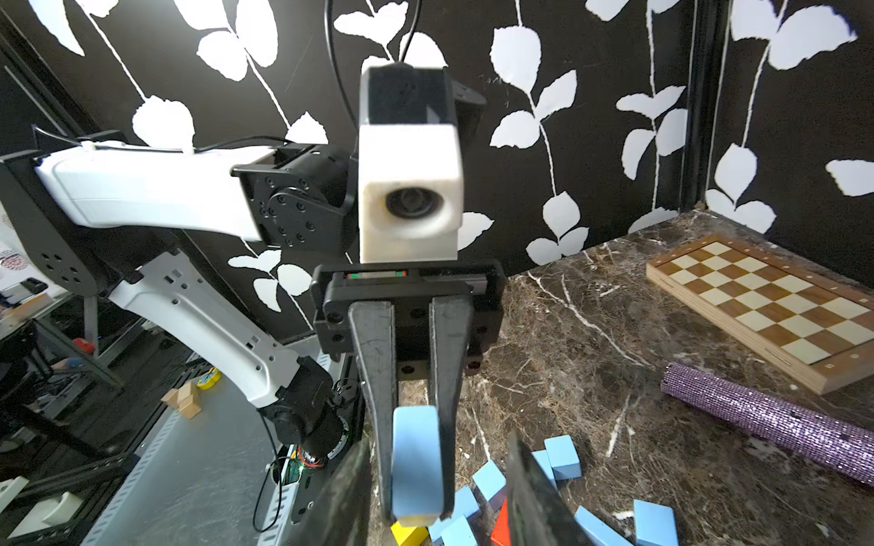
In a frame centered on the blue block at (415,462) with image x pointing right, is the x coordinate of the purple glitter roll negative or positive?
a: negative
b: positive
b
If the arm slides the purple glitter roll to the left in the image, does that move it toward or away from the blue block at (415,462)?
a: away from
b: toward
b
Suppose you list the objects from nearest to farthest relative to the camera. Is the blue block at (415,462) listed earlier than the purple glitter roll?
a: no
b: yes
b
